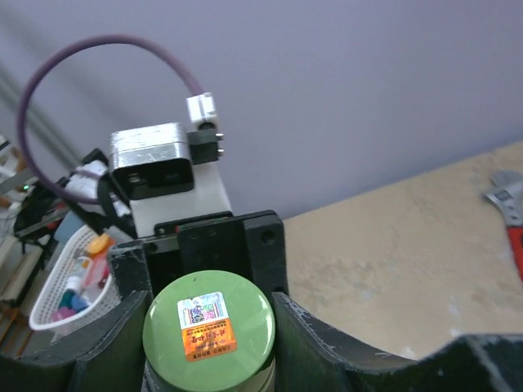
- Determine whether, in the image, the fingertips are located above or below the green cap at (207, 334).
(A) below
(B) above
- B
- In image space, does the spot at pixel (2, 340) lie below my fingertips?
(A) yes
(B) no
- A
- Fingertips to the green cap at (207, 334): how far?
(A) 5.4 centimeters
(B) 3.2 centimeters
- B
